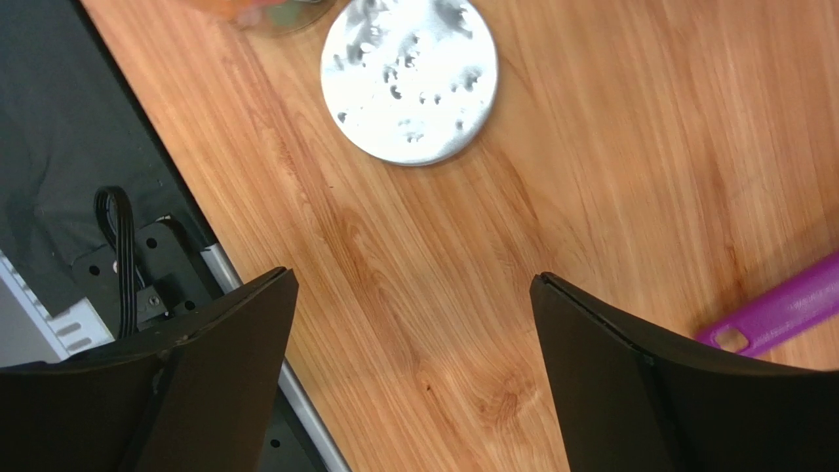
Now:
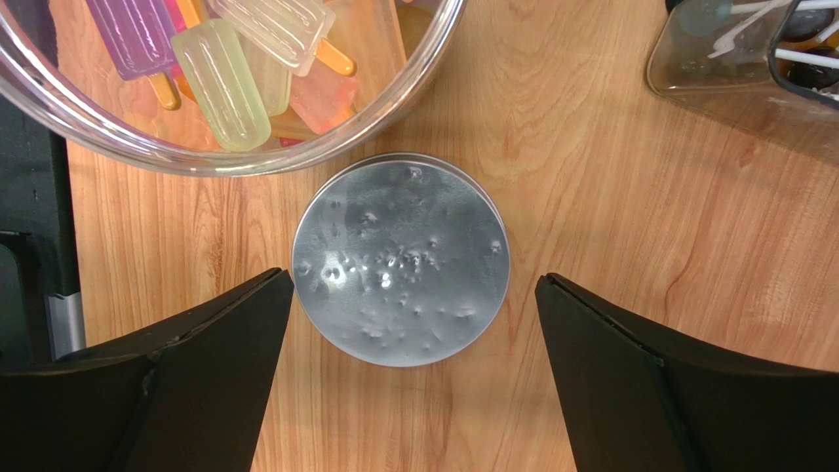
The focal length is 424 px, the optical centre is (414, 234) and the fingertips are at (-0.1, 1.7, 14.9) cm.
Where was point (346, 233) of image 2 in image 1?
[352, 63]
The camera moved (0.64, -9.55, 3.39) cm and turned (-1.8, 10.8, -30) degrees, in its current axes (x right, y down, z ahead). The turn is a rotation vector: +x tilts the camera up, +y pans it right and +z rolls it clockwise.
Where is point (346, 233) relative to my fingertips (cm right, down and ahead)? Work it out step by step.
Same point in image 1: (352, 63)
Lens distortion: small
With the camera's turn undone = (352, 63) rotated by (1.8, -10.8, 30) degrees = (373, 14)
Parallax in y = 14 − 233 = -219 px
Pixels from centre = 14 − 234 = -220 px
Depth = (focal length × move down − pixels from centre × move ahead) ÷ parallax = (424 × (-9.55) − (-220) × 3.39) ÷ (-219) = (-4049.2 − (-745.8)) ÷ (-219) = -3303.4 ÷ (-219) = 15.1 cm
Right of the camera = (x − centre x) × depth ÷ focal length = (346 − 414) × 15.1 ÷ 424 = -2.4 cm
Down from the camera = (y − centre y) × depth ÷ focal length = (233 − 234) × 15.1 ÷ 424 = 0.0 cm
Offset = (right, down, depth) − fingertips = (-2.4, 0.0, 15.1) − (-0.1, 1.7, 14.9) = (-2.3, -1.7, 0.2) cm
Between the fingers? maybe
